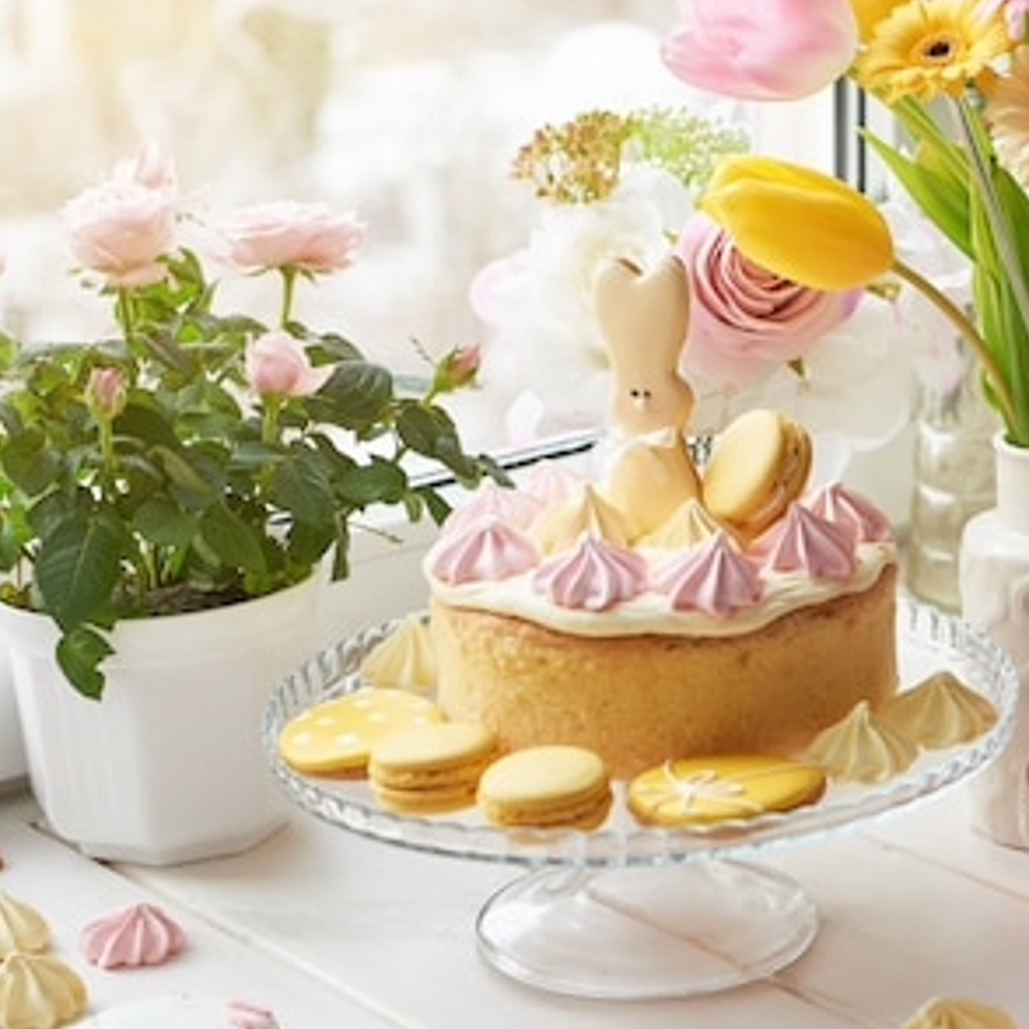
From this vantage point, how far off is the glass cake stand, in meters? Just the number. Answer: 1.64
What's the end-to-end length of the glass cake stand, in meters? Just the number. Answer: 0.26
